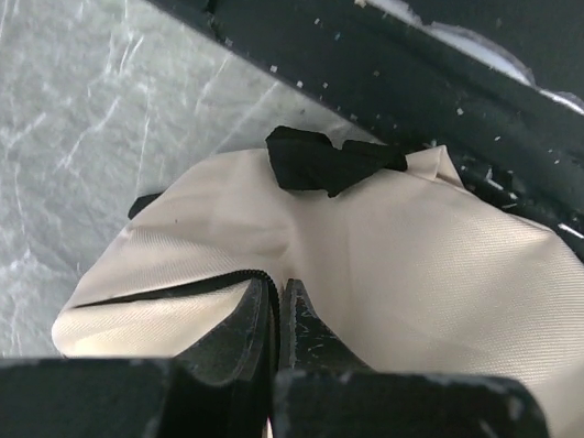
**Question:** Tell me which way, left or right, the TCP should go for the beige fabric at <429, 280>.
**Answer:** Right

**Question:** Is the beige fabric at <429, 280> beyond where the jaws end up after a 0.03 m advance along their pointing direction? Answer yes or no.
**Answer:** Yes

